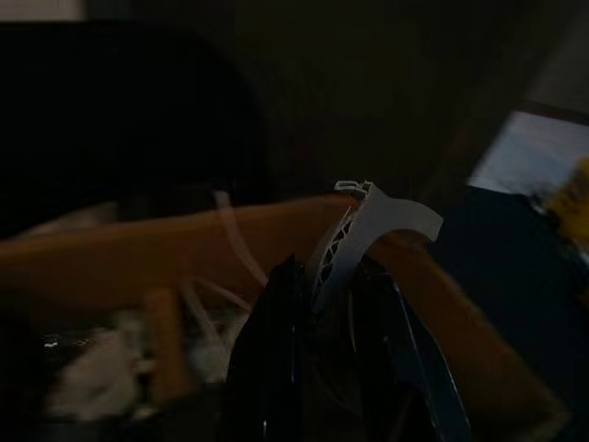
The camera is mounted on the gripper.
Prompt: Locate a white plastic scrap and estimate the distance from the camera (mm).
Response: x=367, y=230, 99 mm

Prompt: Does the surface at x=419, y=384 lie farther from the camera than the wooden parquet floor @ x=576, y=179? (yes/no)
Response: I don't see a wooden parquet floor.

Prompt: I'd like to know which is nearer the camera: the surface at x=137, y=314 or the surface at x=375, y=210.
Response: Should be the surface at x=375, y=210.

